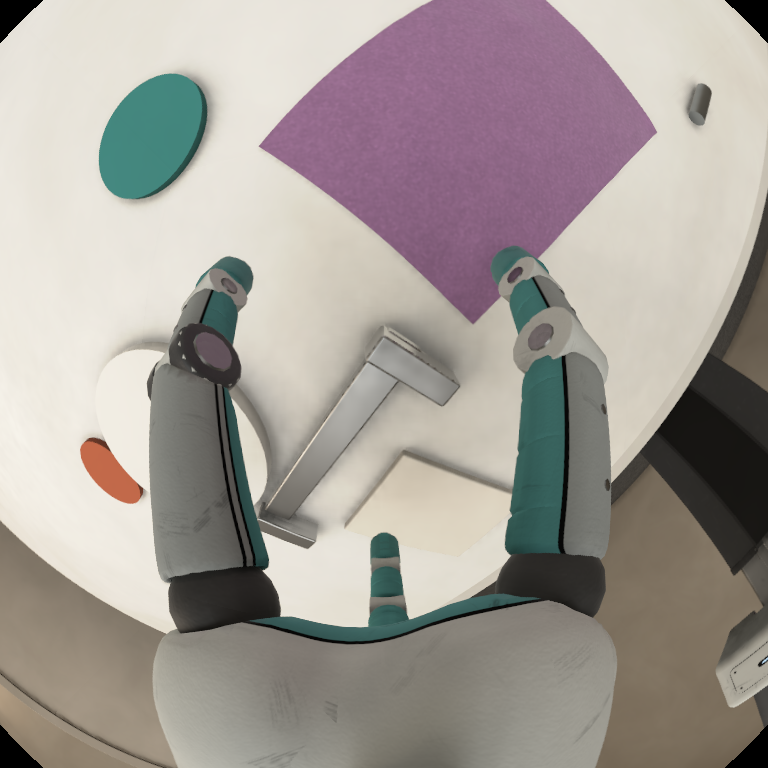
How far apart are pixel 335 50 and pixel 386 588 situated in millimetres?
289

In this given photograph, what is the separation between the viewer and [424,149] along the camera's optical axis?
0.128 m

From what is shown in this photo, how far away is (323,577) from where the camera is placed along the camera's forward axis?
305mm

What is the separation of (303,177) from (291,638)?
17.7 centimetres

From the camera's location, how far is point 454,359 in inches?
7.33

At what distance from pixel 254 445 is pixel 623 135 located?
33.1 cm

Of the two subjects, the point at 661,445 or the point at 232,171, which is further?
the point at 661,445

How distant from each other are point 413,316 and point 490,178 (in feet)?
0.300

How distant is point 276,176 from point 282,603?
1.584ft

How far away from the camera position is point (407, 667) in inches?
0.96

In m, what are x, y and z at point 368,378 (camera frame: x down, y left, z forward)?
(-0.003, 0.009, 0.179)

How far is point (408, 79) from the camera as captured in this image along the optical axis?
106 millimetres

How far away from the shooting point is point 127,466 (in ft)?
0.660

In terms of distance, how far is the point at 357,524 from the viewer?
0.800 feet

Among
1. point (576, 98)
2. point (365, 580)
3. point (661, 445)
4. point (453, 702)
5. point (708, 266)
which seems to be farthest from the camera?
point (661, 445)

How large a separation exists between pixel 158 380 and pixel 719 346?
2238mm

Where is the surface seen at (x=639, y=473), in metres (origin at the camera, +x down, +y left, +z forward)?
(0.559, -1.596, 1.412)

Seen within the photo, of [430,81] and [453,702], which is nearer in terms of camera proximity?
[453,702]

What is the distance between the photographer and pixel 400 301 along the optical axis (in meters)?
0.168

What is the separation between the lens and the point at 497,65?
0.099 metres

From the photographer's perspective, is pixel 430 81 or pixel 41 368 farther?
pixel 41 368

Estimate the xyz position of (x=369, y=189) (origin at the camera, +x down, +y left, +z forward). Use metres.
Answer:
(-0.100, 0.007, 0.137)

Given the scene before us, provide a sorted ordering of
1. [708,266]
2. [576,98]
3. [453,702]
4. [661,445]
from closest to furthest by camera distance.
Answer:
1. [453,702]
2. [576,98]
3. [708,266]
4. [661,445]
